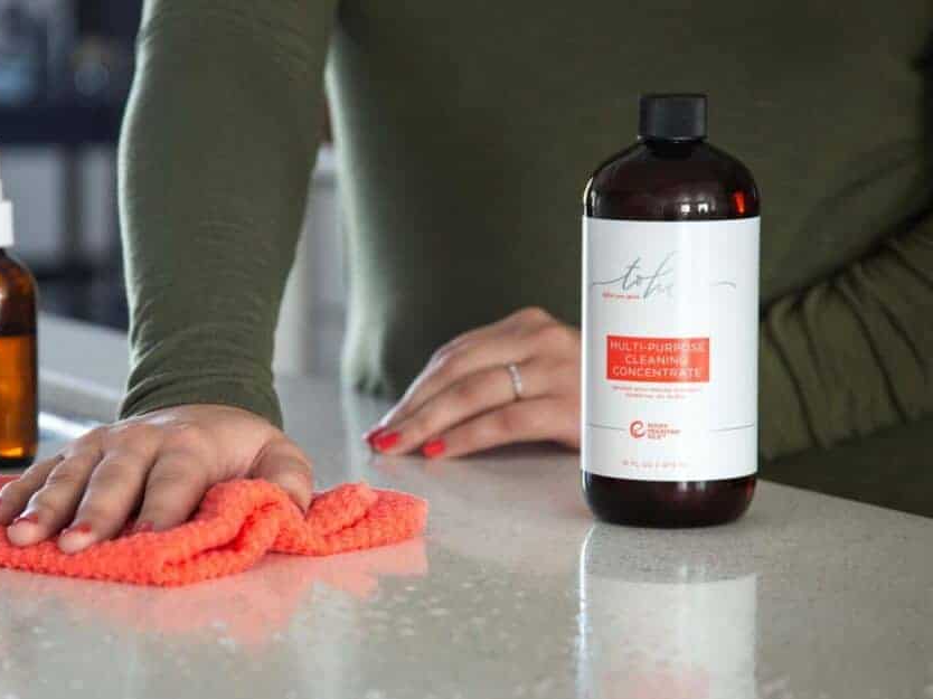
What's the grasp width for the brown plastic bottle at (671, 324) (meters)? A rough figure will do. Answer: 0.07 metres
Determine the length of the brown plastic bottle at (671, 324). I need it in meters. A rough figure will do. Answer: 0.18 metres
From this vantage point, how far off is the brown plastic bottle at (671, 324) (meters)? A rough figure will do. Answer: 1.15 metres
Find the distance between the orange microfiber cloth at (147, 557) and the camera. I need it in meters. A rough figure will do. Answer: 1.10 metres
